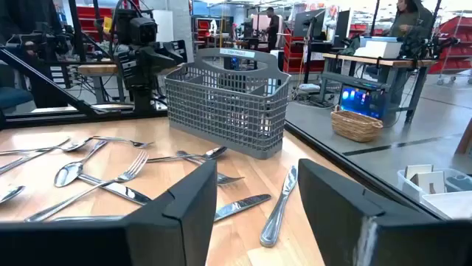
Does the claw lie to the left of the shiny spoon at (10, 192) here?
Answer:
no
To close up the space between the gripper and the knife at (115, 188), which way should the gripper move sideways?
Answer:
left
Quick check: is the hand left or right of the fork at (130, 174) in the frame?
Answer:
right
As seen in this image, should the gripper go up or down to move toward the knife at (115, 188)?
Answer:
down
